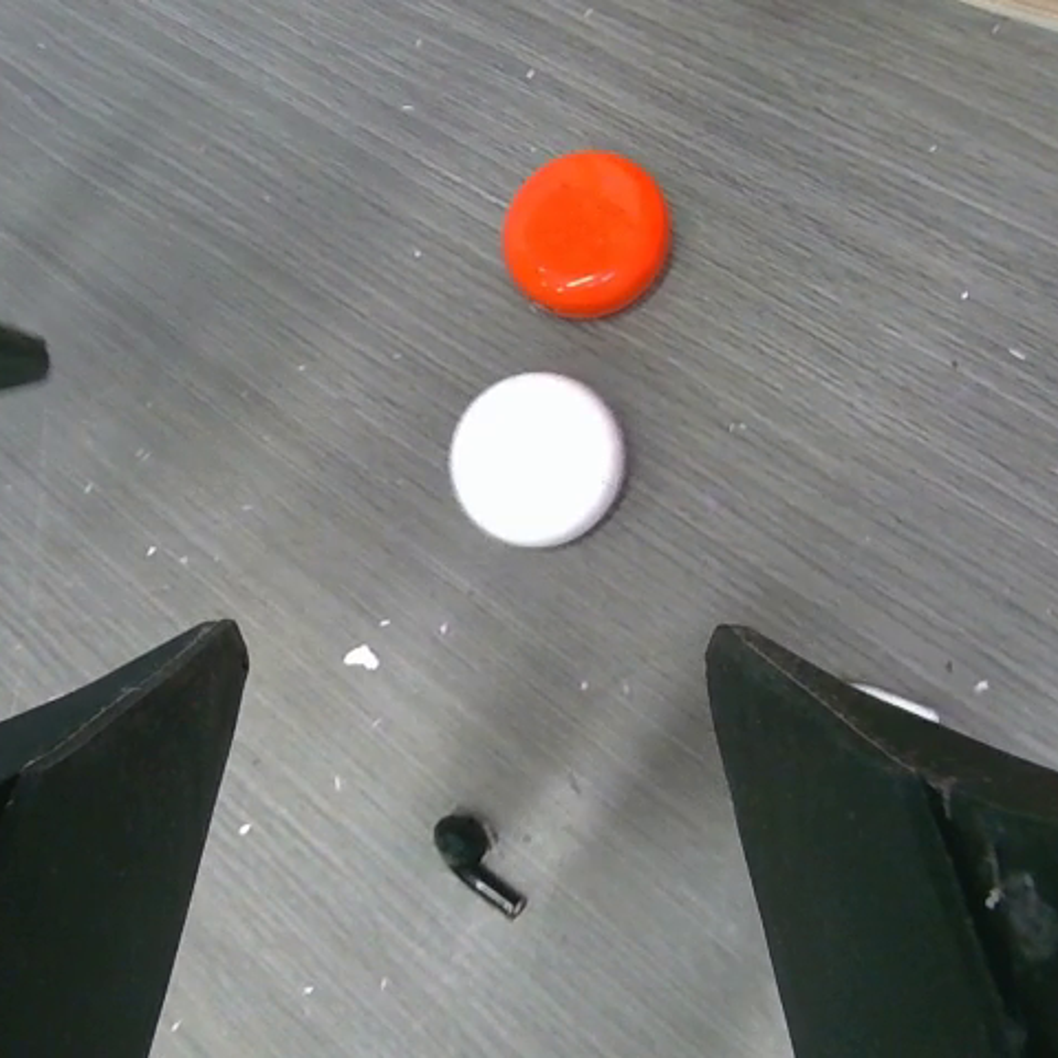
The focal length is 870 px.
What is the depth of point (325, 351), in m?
0.283
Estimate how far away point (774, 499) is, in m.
0.242
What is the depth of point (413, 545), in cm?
26.5
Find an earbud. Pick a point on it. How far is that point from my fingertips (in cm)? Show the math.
Where the fingertips would meet: at (471, 643), depth ≈ 14.9 cm
Earbud: at (463, 838), depth ≈ 24.0 cm
Ahead = object depth − fingertip depth = 24.0 − 14.9 = 9.1 cm
Right of the fingertips ≈ -0.3 cm
Down from the fingertips ≈ 6.5 cm
Distance = √(ahead² + right² + down²) = √(9.1² + (-0.3)² + 6.5²) = 11.2 cm
